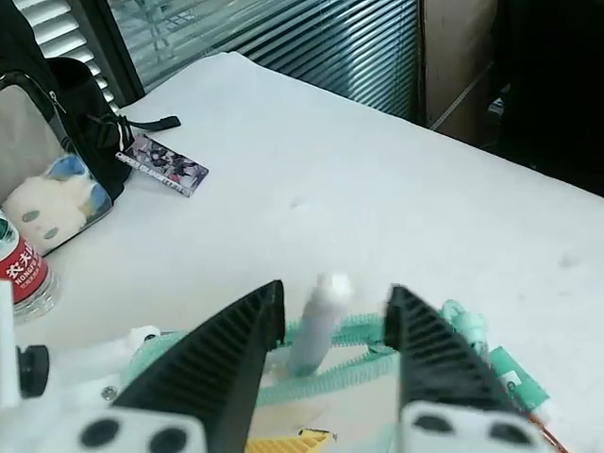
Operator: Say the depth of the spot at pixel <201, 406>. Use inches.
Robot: Approximately 3.3 in.
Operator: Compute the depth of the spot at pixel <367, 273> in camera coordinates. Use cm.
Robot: About 41.3 cm from the camera.
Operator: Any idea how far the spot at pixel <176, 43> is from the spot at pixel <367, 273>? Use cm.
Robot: About 55.8 cm.
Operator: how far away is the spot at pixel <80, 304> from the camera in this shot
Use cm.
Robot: About 41.5 cm.
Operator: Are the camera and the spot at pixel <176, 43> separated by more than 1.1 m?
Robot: No
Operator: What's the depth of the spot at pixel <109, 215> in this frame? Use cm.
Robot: About 48.8 cm.
